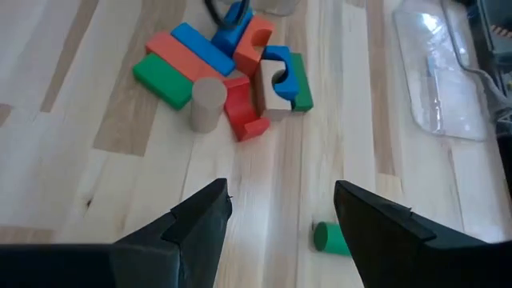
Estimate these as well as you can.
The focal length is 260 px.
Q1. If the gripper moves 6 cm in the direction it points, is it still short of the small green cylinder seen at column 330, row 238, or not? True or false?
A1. True

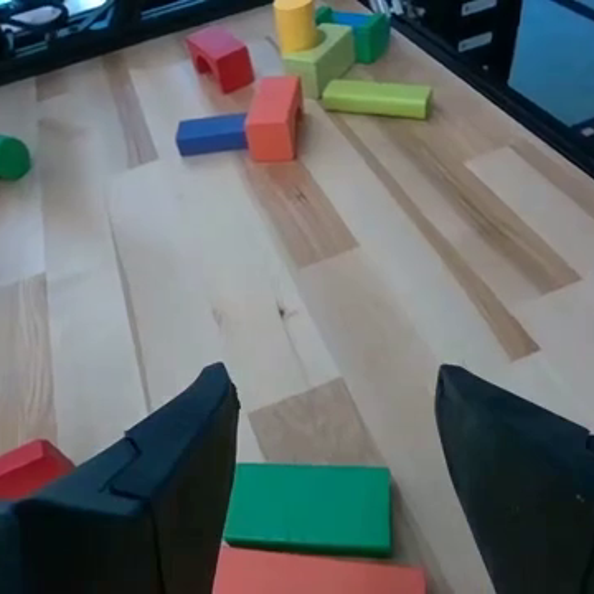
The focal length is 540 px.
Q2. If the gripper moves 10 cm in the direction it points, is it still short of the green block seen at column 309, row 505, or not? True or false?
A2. False

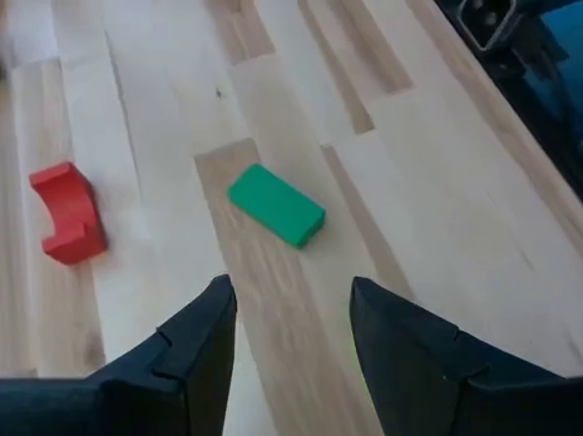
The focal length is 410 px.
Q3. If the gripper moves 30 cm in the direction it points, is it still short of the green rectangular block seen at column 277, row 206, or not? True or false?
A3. False

